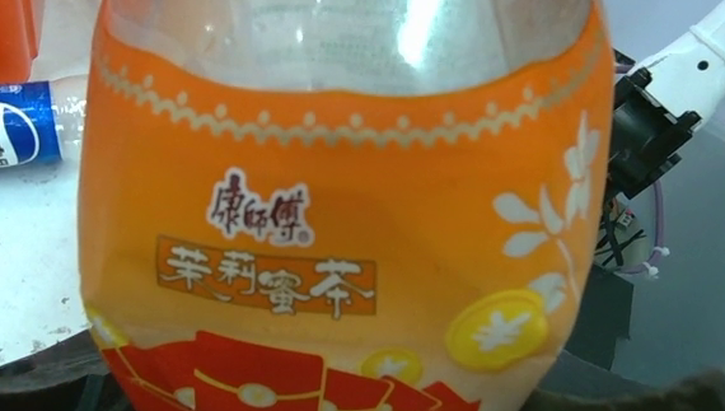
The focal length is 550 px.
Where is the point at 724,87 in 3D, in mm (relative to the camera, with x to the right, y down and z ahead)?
(258, -85, 399)

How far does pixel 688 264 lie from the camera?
559 mm

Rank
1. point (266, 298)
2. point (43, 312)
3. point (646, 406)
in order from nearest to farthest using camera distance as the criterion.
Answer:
point (646, 406)
point (266, 298)
point (43, 312)

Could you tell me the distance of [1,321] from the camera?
0.331m

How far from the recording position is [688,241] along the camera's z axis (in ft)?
1.899

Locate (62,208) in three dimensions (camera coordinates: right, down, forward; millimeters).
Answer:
(-214, 2, 383)

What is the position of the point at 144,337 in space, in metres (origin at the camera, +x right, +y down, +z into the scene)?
(-0.024, 0.014, 0.058)

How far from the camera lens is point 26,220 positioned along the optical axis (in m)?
0.370

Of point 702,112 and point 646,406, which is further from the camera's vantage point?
point 702,112

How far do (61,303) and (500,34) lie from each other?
0.369 meters

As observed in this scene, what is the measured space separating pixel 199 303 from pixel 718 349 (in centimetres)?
57.8

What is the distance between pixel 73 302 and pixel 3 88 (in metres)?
0.150

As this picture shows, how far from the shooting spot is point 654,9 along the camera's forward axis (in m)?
0.680

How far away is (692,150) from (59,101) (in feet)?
2.232

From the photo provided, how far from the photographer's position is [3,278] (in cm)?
34.5

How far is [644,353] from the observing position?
0.477m

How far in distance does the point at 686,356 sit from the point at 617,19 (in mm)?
428

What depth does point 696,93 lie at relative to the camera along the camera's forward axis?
405 mm

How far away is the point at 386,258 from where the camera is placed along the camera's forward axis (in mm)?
52

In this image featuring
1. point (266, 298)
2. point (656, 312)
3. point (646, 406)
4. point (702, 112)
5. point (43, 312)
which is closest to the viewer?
point (646, 406)

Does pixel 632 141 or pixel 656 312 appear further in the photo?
pixel 656 312

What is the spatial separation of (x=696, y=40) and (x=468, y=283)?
1.425 feet

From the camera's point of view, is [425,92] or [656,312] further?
[656,312]
